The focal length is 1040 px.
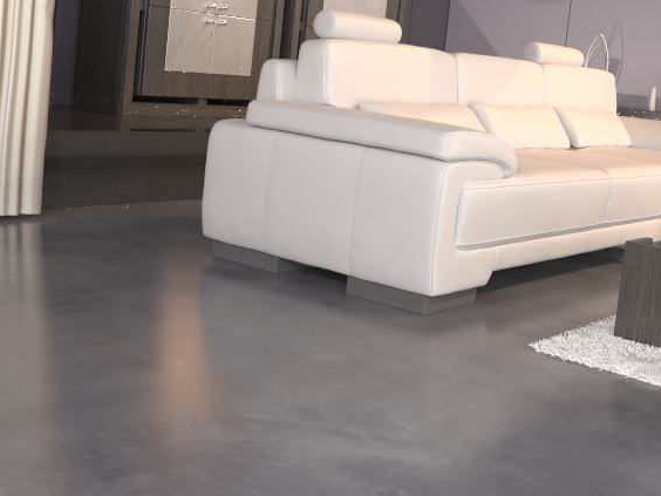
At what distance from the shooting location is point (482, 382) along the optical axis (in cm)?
239

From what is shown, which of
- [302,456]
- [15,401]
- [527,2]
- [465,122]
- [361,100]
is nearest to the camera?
[302,456]

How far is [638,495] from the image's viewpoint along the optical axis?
1839 mm

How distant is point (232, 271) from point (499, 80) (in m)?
1.59

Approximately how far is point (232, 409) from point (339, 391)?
27 cm

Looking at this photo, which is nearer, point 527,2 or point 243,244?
point 243,244

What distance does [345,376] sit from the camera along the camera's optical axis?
7.68 ft

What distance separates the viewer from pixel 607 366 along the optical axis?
8.42ft

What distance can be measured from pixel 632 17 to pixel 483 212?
434 cm

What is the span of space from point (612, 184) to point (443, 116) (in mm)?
653

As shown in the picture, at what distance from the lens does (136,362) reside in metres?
2.30

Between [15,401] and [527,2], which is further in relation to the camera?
[527,2]

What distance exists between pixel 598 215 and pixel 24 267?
1.94 m

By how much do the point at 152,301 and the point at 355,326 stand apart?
0.55 metres

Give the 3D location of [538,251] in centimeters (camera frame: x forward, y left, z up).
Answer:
(337, -68, -1)

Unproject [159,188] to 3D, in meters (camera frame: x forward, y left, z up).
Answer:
(4.46, 0.72, 0.26)

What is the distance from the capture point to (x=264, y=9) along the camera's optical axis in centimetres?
557

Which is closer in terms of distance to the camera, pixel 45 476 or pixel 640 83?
pixel 45 476

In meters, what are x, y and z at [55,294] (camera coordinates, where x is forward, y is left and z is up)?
(2.79, 0.72, -0.12)

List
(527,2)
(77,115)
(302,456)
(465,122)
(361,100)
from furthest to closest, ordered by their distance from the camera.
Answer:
(527,2)
(77,115)
(465,122)
(361,100)
(302,456)

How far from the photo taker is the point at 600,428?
7.09ft

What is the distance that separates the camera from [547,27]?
7.17 m

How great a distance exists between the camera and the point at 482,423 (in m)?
2.12
